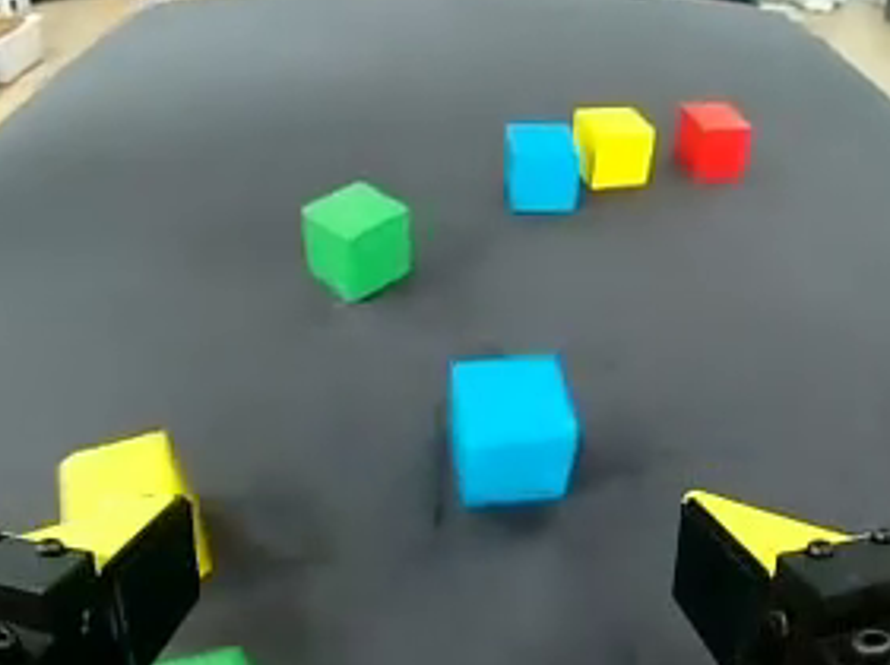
(1) What's the blue cube located at (514, 425)'s width? (Unit: mm) Leave out the unit.
Solution: 33
(2) Which one is deeper in the image, the red cube located at (711, 147) or the green cube located at (359, 229)?
Solution: red cube
(3) Any idea how wide the green cube located at (359, 229) is? (Unit: mm) Leave out the unit.
Solution: 44
(4) Which has the larger distance to the camera, the yellow cube located at (612, 134) or the blue cube located at (514, 425)?
Solution: yellow cube
